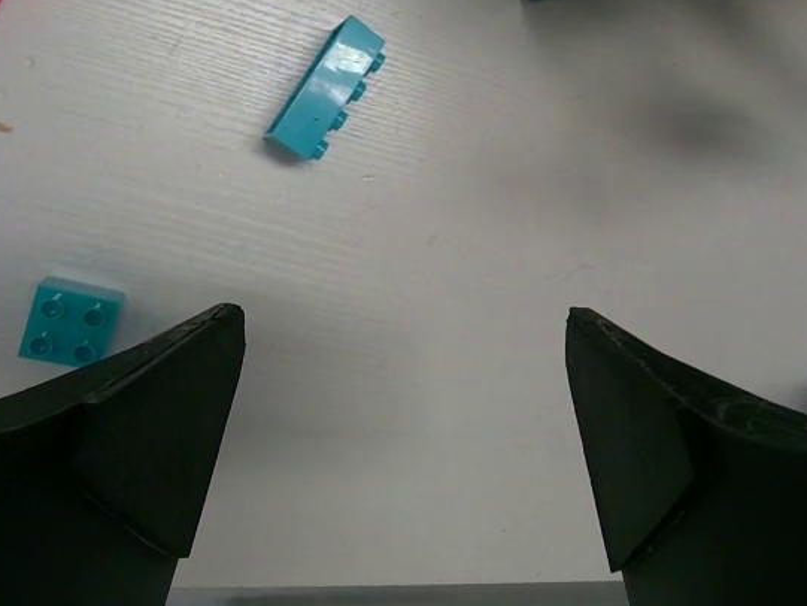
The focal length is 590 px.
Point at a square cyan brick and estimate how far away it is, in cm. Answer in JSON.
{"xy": [73, 315], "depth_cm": 24.2}
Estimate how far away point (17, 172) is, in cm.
24.4
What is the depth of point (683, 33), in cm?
35.7
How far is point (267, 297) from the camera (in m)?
0.29
